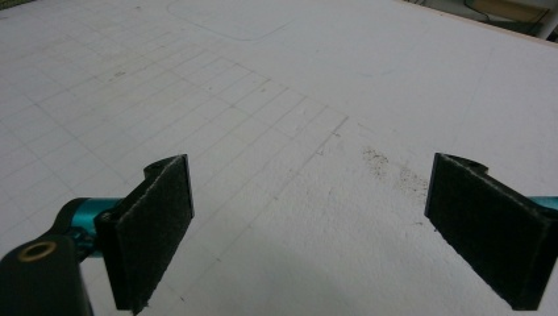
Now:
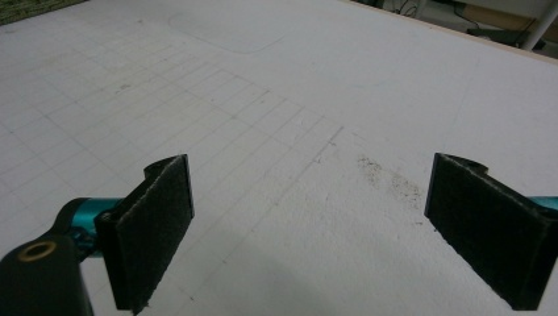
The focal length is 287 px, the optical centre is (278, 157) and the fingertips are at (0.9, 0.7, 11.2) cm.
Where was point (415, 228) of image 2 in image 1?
[422, 226]
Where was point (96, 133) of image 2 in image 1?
[88, 122]
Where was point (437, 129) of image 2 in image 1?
[448, 120]
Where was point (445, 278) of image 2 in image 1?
[456, 280]
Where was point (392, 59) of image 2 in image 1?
[401, 47]
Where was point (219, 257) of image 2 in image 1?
[212, 254]
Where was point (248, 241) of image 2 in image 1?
[244, 238]
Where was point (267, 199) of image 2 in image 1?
[266, 193]
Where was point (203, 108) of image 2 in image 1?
[200, 96]
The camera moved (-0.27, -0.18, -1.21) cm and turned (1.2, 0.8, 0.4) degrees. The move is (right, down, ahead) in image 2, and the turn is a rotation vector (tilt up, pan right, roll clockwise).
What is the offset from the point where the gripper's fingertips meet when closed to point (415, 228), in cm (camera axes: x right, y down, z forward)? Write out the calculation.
Match in image 1: (422, 226)
Lens distortion: small
With the camera's turn undone = (422, 226) rotated by (-1.2, -0.8, -0.4) degrees = (418, 231)
Disparity in x = 418 − 415 = 3 px, too small to triangulate
Estimated depth ≈ 17.5 cm
Right of the camera = (x − centre x) × depth / focal length = (415 − 278) × 17.5 / 287 = 8.4 cm
Down from the camera = (y − centre y) × depth / focal length = (228 − 157) × 17.5 / 287 = 4.3 cm
From the fingertips = (right, down, depth) − fingertips = (8.4, 4.3, 17.5) − (0.9, 0.7, 11.2) = (7.5, 3.6, 6.3) cm
Would closing now pinch that exact spot? no
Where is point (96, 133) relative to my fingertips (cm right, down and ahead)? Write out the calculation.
Match in image 1: (88, 122)
Lens distortion: small
With the camera's turn undone = (88, 122) rotated by (-1.2, -0.8, -0.4) degrees = (82, 129)
Disparity in x = 82 − 96 = -14 px
Pixels from centre = 82 − 278 = -196 px
Depth = (focal length × move right − pixels from centre × move ahead) / disparity = (287 × (-0.27) − (-196) × (-1.21)) / (-14) = (-77.49 − 237.16) / (-14) = -314.65 / (-14) = 22.5 cm
Right of the camera = (x − centre x) × depth / focal length = (96 − 278) × 22.5 / 287 = -14.3 cm
Down from the camera = (y − centre y) × depth / focal length = (133 − 157) × 22.5 / 287 = -1.9 cm
From the fingertips = (right, down, depth) − fingertips = (-14.3, -1.9, 22.5) − (0.9, 0.7, 11.2) = (-15.2, -2.6, 11.3) cm
Would closing now pinch that exact spot? no
